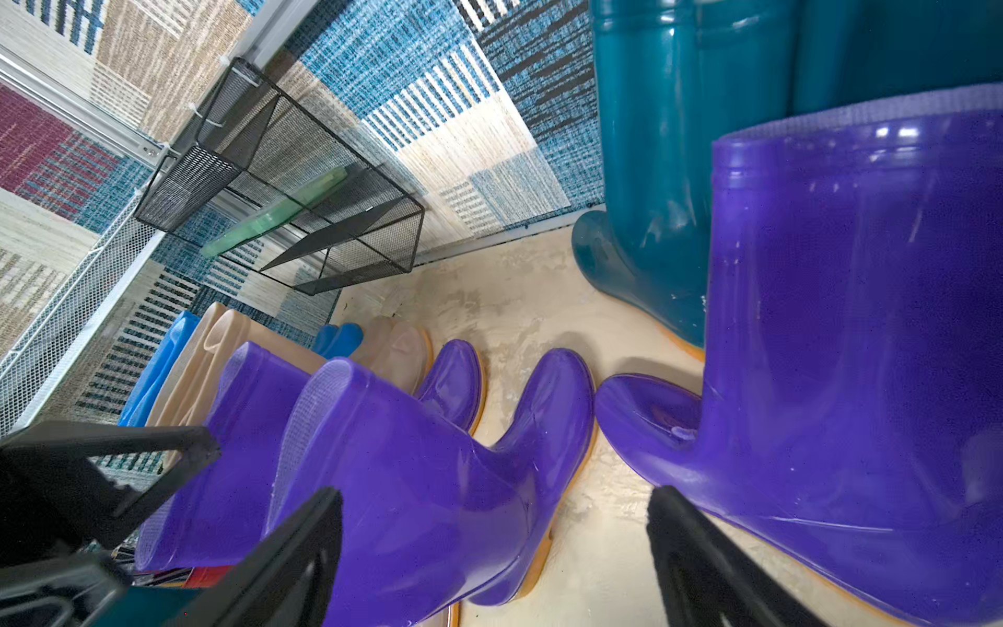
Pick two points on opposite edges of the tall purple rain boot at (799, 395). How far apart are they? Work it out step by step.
Real span ~ 24.6 cm
Endpoints: (799, 117), (799, 559)
Span in pixels = 559 - 117 = 442 px
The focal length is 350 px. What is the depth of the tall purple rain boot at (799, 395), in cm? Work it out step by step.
Distance from the camera = focal length * real span / span in pixels = 350 * 24.6 / 442 = 19.5 cm
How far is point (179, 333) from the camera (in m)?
0.480
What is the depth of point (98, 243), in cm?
57.5
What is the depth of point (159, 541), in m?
0.248
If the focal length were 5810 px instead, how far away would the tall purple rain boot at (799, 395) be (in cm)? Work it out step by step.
Distance from the camera = focal length * real span / span in pixels = 5810 * 24.6 / 442 = 323.4 cm
